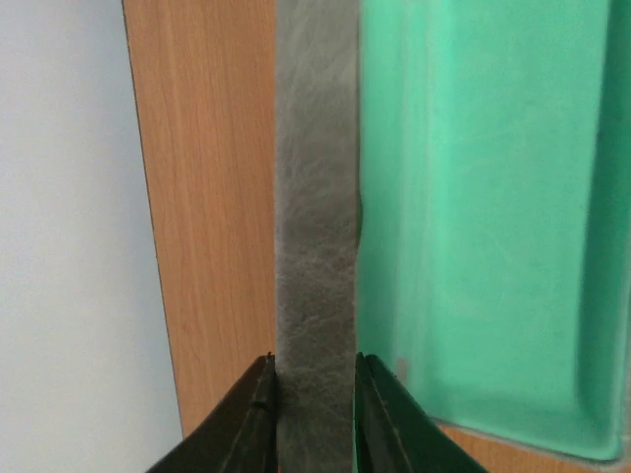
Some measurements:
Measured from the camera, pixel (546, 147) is 12.7cm away.
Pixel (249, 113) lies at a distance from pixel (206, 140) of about 4.5cm.
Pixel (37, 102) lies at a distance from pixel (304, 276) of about 29.7cm.
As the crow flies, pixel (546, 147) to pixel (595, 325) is 6.1cm.
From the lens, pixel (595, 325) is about 12.6cm away.
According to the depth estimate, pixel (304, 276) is 7.7cm from the camera.
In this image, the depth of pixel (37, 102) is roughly 27.4cm.
